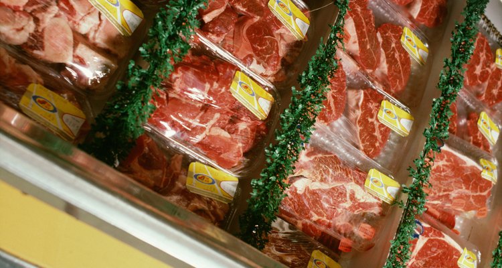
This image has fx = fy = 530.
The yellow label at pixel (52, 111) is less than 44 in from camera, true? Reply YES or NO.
YES
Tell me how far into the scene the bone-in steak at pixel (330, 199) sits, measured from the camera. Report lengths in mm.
approx. 1039 mm
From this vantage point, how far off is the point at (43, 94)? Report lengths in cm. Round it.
approx. 79 cm
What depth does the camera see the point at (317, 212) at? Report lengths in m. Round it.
approx. 1.02 m
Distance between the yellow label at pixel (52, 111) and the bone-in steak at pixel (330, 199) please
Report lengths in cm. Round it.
approx. 54 cm
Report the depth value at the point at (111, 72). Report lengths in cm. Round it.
approx. 88 cm
